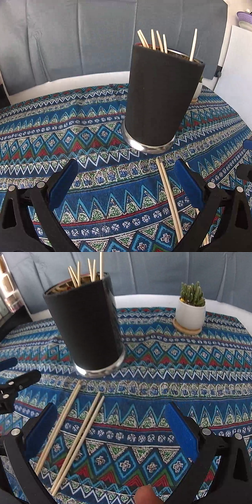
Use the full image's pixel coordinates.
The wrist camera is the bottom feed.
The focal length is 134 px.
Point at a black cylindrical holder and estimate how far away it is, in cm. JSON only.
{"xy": [89, 325], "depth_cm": 17.8}
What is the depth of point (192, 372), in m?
0.21
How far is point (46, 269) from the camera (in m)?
0.41
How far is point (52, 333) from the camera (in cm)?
40.1
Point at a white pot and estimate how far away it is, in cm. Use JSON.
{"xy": [191, 308], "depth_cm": 23.1}
